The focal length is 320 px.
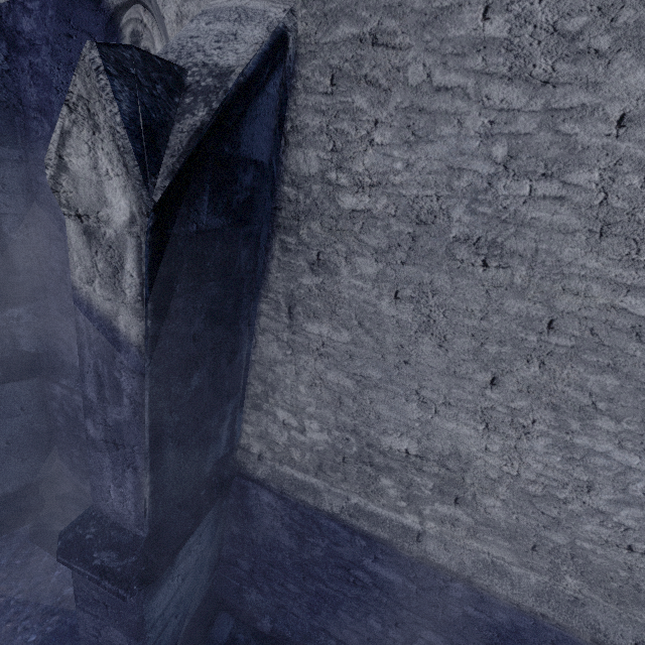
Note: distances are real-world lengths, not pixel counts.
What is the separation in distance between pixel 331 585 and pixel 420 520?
1287 mm

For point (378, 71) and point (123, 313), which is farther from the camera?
point (378, 71)

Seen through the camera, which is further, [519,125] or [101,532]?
[101,532]

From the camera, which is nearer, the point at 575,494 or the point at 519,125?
the point at 519,125

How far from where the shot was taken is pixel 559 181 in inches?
72.1

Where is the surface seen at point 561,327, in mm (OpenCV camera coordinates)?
(1512, 29, 2037)

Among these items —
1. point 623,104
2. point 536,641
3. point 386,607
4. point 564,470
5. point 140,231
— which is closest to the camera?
point 140,231

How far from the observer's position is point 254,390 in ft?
10.1

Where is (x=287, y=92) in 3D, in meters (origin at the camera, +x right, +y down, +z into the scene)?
(-0.24, -1.56, 2.18)

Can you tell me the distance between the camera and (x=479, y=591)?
264 cm

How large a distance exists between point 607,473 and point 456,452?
953mm

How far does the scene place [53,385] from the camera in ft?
13.0

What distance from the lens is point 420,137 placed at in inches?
78.9

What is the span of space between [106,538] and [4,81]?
402 cm

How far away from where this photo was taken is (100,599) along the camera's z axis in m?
2.50

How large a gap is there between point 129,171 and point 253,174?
0.89 meters

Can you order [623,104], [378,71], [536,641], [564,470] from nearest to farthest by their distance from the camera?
[623,104], [378,71], [564,470], [536,641]

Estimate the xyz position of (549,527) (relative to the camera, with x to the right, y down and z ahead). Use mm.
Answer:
(1731, 1563, 2457)

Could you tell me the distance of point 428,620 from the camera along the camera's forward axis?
2955 millimetres

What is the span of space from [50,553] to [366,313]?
5315mm

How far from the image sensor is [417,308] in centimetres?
232

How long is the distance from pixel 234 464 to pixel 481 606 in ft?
8.08

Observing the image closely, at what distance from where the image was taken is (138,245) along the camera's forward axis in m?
1.53
